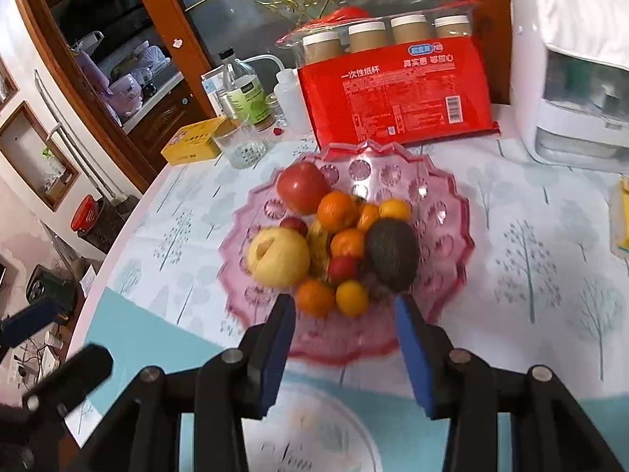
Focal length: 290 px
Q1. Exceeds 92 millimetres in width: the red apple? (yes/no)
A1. no

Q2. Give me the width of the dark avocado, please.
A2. 56 millimetres

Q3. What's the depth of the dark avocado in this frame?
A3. 270 millimetres

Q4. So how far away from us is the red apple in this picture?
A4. 321 millimetres

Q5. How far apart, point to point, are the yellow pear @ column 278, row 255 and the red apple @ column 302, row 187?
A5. 87 millimetres

